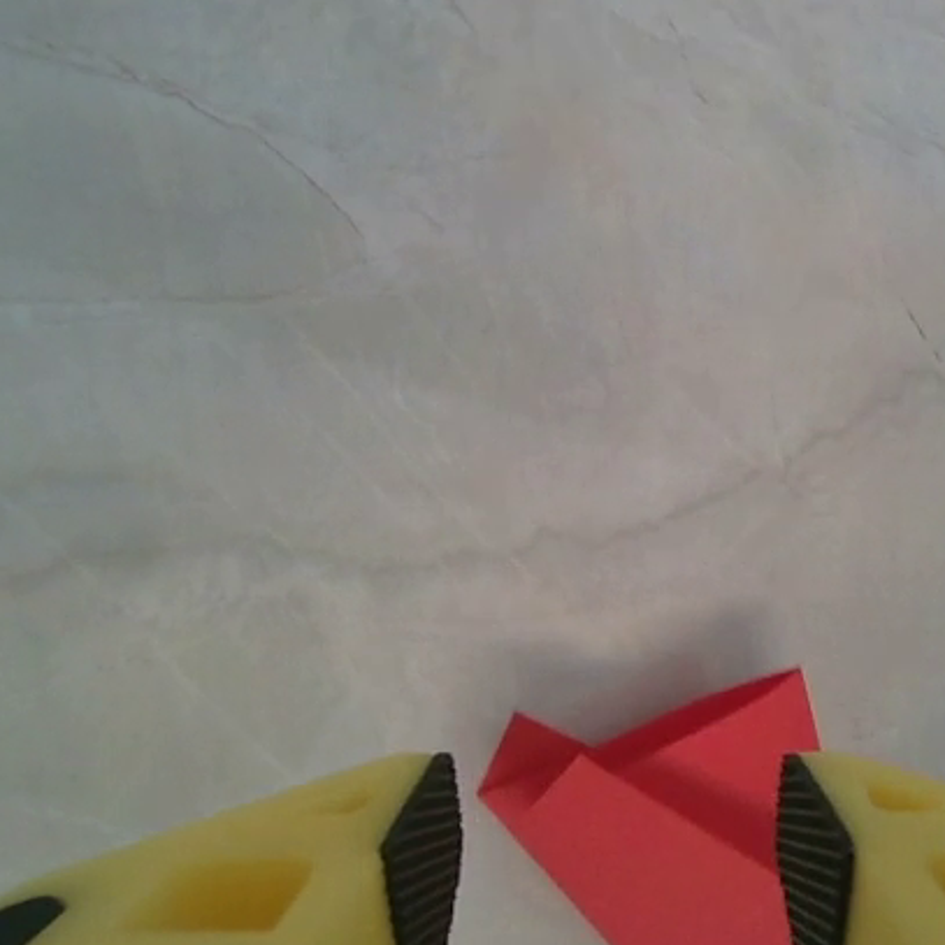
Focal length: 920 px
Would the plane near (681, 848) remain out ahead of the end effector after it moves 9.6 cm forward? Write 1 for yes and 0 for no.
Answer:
0
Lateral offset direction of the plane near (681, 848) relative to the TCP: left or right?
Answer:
Aligning the TCP with the plane near (681, 848) requires a shift to the right.
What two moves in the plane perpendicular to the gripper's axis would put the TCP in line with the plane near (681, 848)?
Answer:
In the gripper's own frame, pointing the fingers straight at the plane near (681, 848) calls for a shift of 1.4 cm to the right and 8.2 cm down.
